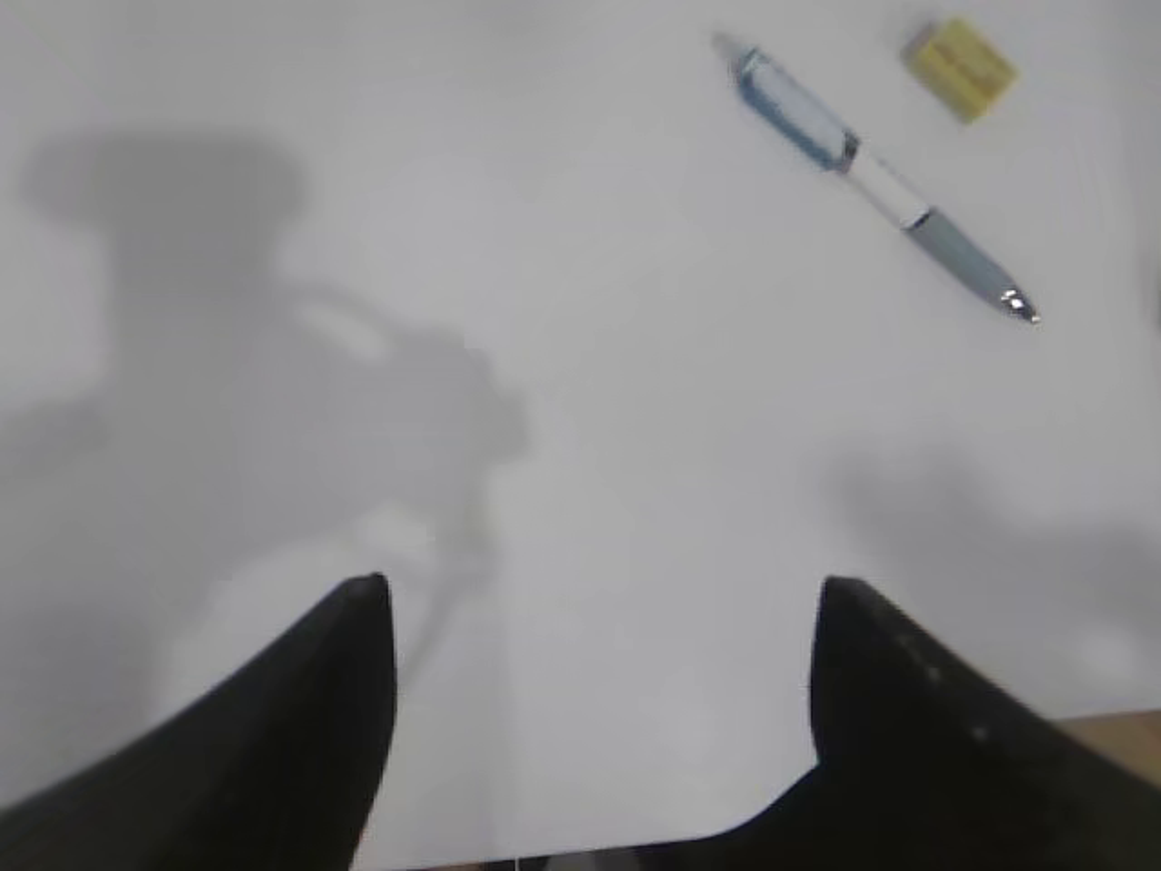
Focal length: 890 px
Query: Tell me how long the yellow eraser is, end to end. Tell me briefly.
Result: Estimated 3.4cm.
Query: What is the direct line distance between the grey pen seen at column 768, row 86 and the yellow eraser seen at column 953, row 58? Tell me briefly.
Result: 6.7cm
Query: Range to the grey pen? Tell me briefly.
Result: Looks like 30.8cm.
